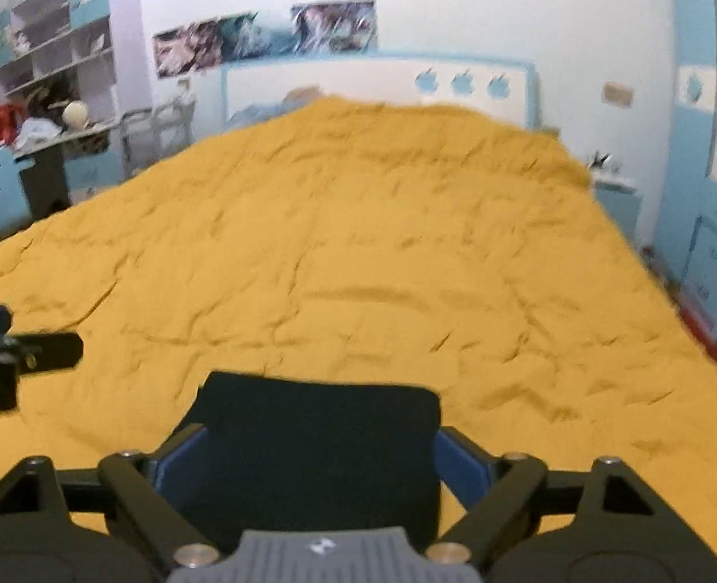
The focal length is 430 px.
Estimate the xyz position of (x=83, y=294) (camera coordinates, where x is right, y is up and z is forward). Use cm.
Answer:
(-46.8, 0.3, 63.8)

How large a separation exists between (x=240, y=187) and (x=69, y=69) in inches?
71.49

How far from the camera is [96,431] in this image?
359mm

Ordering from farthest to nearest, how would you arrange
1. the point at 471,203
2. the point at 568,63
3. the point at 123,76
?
the point at 123,76 → the point at 568,63 → the point at 471,203

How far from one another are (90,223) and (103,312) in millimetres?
430

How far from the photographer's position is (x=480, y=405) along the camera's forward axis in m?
0.39

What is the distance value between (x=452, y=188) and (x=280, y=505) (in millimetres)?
949

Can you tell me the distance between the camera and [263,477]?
0.964ft

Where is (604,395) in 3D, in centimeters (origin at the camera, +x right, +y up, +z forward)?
(26.5, -10.4, 40.1)

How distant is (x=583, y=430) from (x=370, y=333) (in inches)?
10.83

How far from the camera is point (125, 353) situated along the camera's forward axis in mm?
494

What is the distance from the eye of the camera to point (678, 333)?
507 mm

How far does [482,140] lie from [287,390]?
3.991 ft

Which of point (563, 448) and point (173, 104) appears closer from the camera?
point (563, 448)

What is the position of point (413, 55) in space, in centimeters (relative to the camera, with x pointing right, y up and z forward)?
(25.0, 102.3, 167.3)

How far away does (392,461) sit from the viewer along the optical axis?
0.31 meters

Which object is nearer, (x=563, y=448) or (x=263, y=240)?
(x=563, y=448)

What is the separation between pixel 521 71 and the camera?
1.58m

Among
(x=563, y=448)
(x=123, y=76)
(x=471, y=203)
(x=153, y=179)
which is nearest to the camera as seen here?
(x=563, y=448)

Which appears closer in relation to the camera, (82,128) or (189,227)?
(189,227)

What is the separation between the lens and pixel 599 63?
1.49 meters

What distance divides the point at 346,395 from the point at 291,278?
0.32 m

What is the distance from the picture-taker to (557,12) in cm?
143.3
